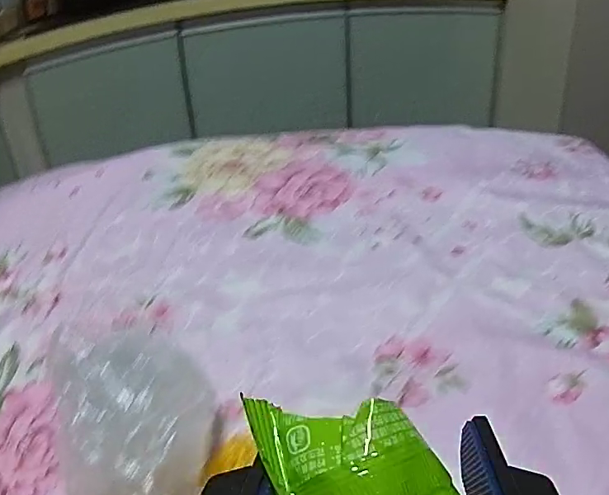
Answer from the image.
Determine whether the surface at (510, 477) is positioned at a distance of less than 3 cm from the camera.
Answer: Nope.
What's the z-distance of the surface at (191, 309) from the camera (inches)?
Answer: 12.0 in.
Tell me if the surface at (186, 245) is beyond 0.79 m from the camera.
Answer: Nope.
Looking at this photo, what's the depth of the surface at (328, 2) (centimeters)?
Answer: 102.3 cm.
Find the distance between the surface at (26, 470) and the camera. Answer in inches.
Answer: 8.5 in.
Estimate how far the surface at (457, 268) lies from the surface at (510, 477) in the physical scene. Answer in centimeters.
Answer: 24.4 cm.
